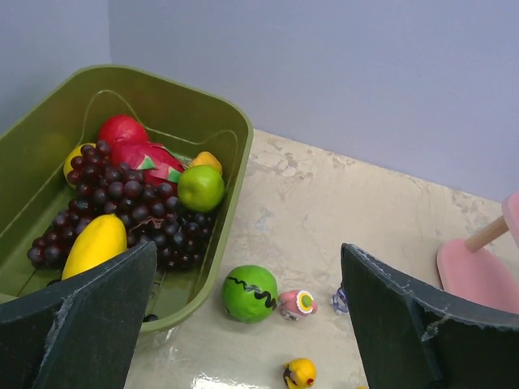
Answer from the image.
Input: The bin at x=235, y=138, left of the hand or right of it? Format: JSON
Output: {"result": "left"}
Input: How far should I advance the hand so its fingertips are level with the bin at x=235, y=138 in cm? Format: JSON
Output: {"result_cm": 34.7}
